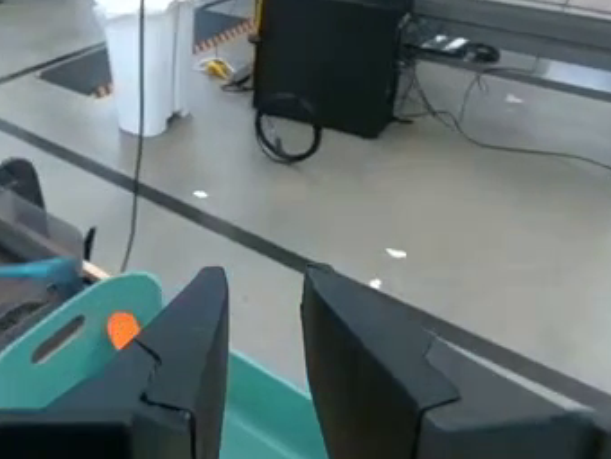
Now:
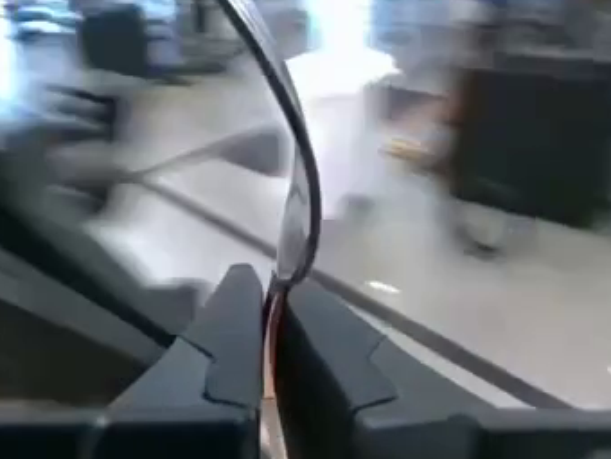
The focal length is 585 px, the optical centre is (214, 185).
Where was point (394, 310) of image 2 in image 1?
[217, 217]
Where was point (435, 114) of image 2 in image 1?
[245, 34]
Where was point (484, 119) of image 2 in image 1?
[291, 41]
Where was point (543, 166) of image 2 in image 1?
[340, 84]
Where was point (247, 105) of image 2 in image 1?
[68, 25]
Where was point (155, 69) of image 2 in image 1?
out of view
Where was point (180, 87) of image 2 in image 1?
out of view
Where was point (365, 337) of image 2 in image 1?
on the gripper
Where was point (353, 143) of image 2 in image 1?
[175, 61]
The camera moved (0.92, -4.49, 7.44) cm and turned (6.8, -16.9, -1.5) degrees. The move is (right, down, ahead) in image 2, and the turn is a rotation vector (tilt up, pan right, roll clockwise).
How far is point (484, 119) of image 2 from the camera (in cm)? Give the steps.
Match in image 1: (291, 41)
Lens distortion: small
Without the rotation = (291, 41) rotated by (-6.8, 16.9, 1.5) degrees = (479, 109)
Shift in y = 109 − 119 = -10 px
Pixels from centre = 109 − 185 = -76 px
Depth = (focal length × move down − pixels from centre × move ahead) / shift = (585 × (-4.49) − (-76) × 7.44) / (-10) = (-2626.65 − (-565.44)) / (-10) = -2061.21 / (-10) = 206.1 cm
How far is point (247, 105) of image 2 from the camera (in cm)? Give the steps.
Match in image 1: (68, 25)
Lens distortion: small
Without the rotation = (68, 25) rotated by (-6.8, 16.9, 1.5) degrees = (248, 100)
Shift in y = 100 − 105 = -5 px, too small to triangulate
Depth by eye ≈ 380.2 cm
